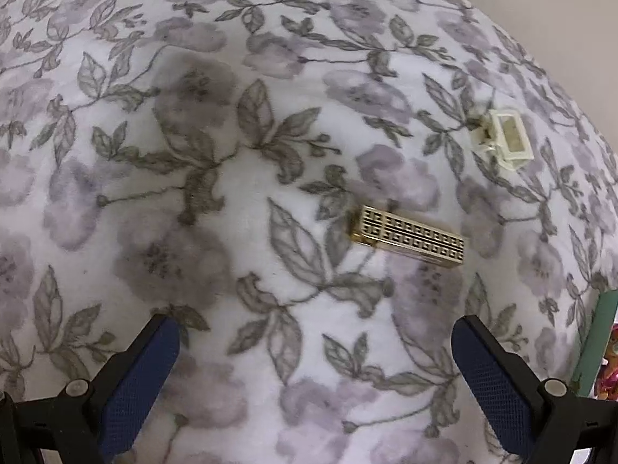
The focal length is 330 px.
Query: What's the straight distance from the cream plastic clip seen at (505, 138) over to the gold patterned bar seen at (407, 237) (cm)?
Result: ~14.4 cm.
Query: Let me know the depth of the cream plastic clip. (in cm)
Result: ~25.1 cm.
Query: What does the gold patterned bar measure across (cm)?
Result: ~2.3 cm.
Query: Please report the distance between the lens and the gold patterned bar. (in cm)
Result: ~20.6 cm.
